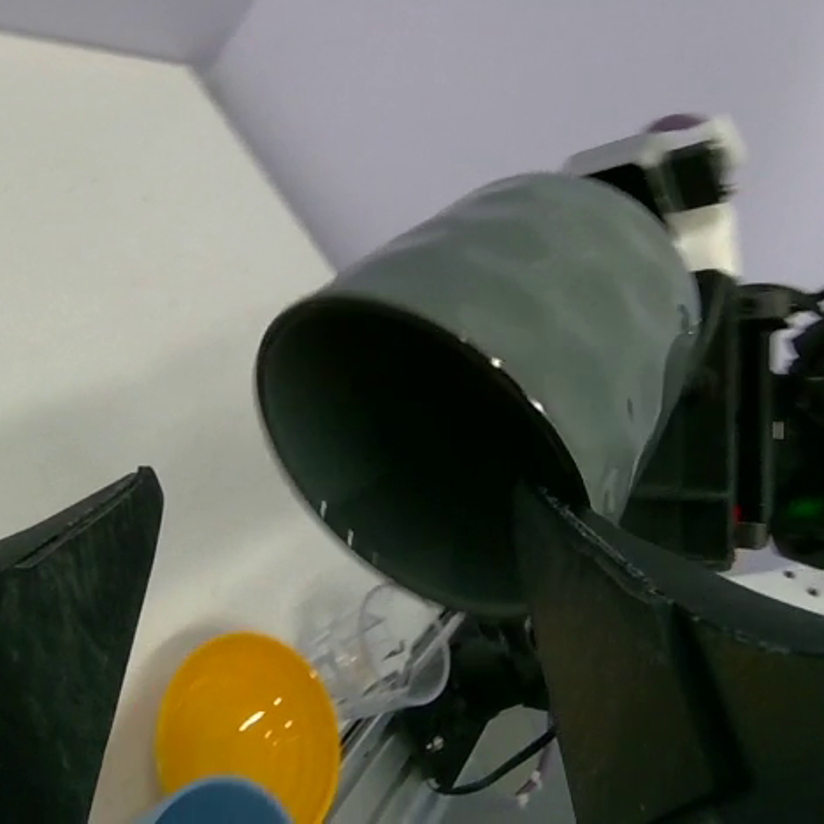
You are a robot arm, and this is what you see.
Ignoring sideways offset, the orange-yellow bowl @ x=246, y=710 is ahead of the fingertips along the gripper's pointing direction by 1.8 inches.
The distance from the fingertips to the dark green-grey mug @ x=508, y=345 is 2.0 inches.
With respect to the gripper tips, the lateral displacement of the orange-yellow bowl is 2.7 inches left.
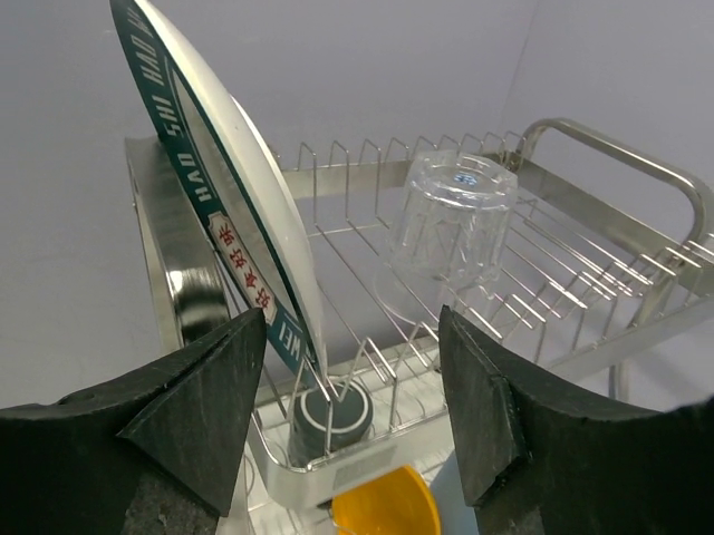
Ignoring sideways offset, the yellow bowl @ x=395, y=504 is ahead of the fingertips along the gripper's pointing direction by 0.4 inches.
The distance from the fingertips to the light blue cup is 14.3 inches.
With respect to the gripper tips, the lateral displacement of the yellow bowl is 1.3 inches right.
